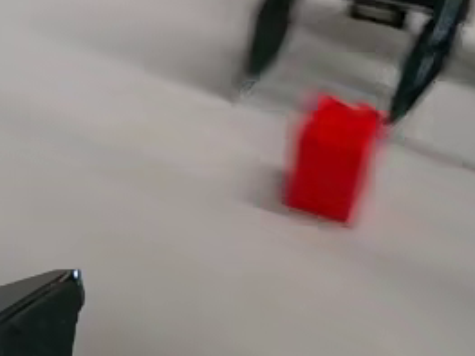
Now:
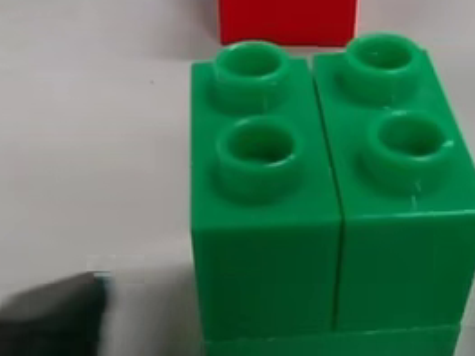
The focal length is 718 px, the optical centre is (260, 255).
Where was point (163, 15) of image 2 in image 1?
[270, 191]
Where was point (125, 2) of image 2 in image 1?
[251, 175]
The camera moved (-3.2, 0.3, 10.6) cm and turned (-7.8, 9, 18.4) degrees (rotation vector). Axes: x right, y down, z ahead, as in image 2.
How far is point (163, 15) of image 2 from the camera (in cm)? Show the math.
Match in image 1: (270, 191)
Lens distortion: small
Corrected for the turn = (270, 191) rotated by (7.8, -9, -18.4) degrees = (120, 109)
Disparity in y = 109 - 15 = 94 px
Pixels from centre = 109 - 255 = -146 px
Depth = (focal length * move down - pixels from centre * move ahead) / disparity = (718 * 0.3 - (-146) * 10.6) / 94 = (215.4 - (-1547.6)) / 94 = 1763 / 94 = 18.8 cm
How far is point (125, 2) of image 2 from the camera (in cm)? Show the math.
Match in image 1: (251, 175)
Lens distortion: small
Corrected for the turn = (251, 175) rotated by (7.8, -9, -18.4) degrees = (95, 99)
Disparity in y = 99 - 2 = 97 px
Pixels from centre = 99 - 255 = -156 px
Depth = (focal length * move down - pixels from centre * move ahead) / disparity = (718 * 0.3 - (-156) * 10.6) / 97 = (215.4 - (-1653.6)) / 97 = 1869 / 97 = 19.3 cm
